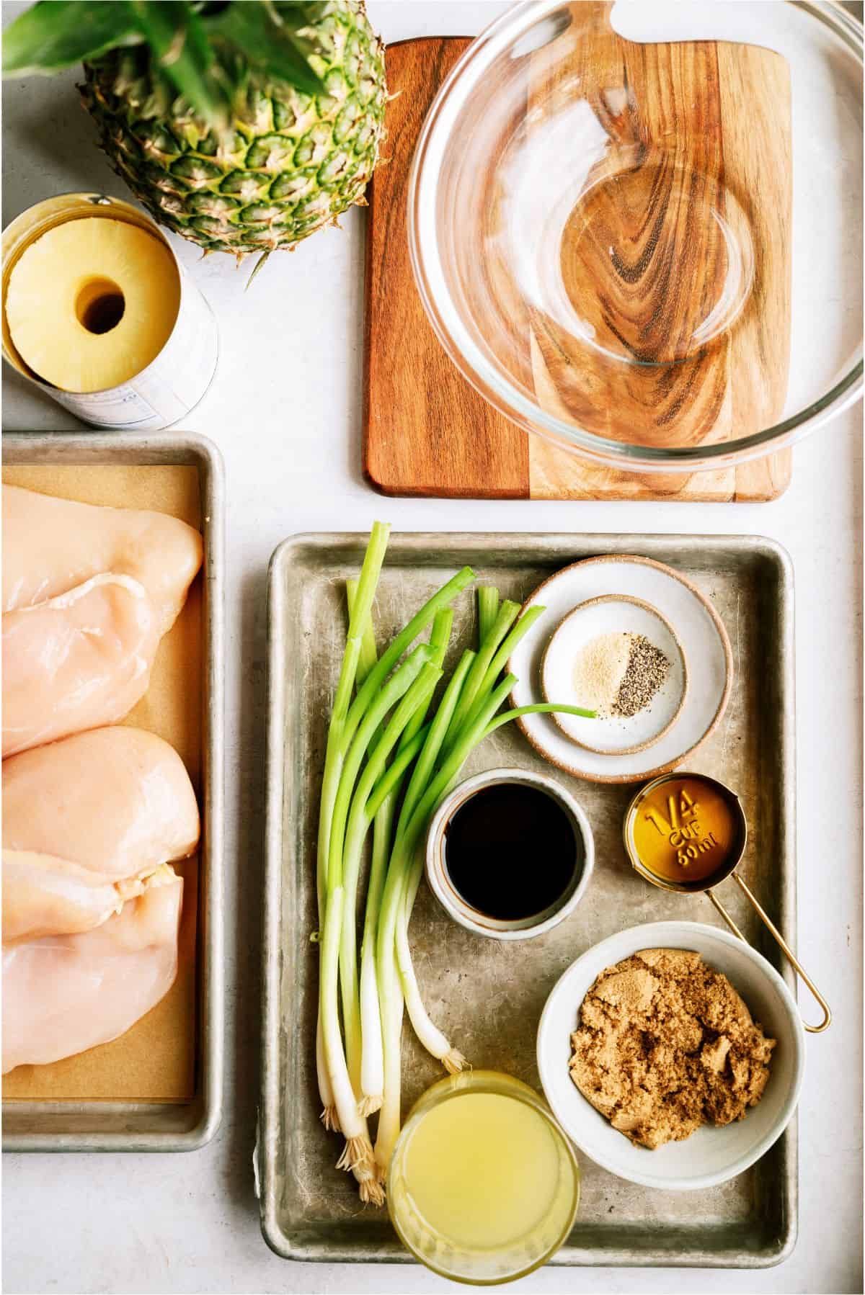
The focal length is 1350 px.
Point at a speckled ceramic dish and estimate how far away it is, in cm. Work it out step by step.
Position in the image: (691, 642)
Endpoints: (616, 780), (639, 557)
Apparent span = √((639 - 616)² + (780 - 557)²) = 224 px
Physical span ≈ 10.0 cm
Depth = focal length · physical span / apparent span = 1350 · 10.0 / 224 = 60.3 cm
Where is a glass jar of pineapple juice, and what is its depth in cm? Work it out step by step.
Position in the image: (481, 1179)
Endpoints: (476, 1072), (489, 1282)
Apparent span = √((489 - 476)² + (1282 - 1072)²) = 210 px
Physical span ≈ 8.8 cm
Depth = focal length · physical span / apparent span = 1350 · 8.8 / 210 = 56.6 cm
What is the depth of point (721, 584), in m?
0.622
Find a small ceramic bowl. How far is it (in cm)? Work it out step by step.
Position in the image: (708, 1140)
Endpoints: (667, 1189), (685, 922)
Apparent span = √((685 - 667)² + (1189 - 922)²) = 268 px
Physical span ≈ 11.4 cm
Depth = focal length · physical span / apparent span = 1350 · 11.4 / 268 = 57.4 cm
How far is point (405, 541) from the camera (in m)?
0.603
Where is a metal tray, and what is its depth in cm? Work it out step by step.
Position in the image: (527, 969)
Endpoints: (407, 1259), (542, 539)
Apparent span = √((542 - 407)² + (1259 - 539)²) = 733 px
Physical span ≈ 32.8 cm
Depth = focal length · physical span / apparent span = 1350 · 32.8 / 733 = 60.4 cm
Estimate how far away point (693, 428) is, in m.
0.565
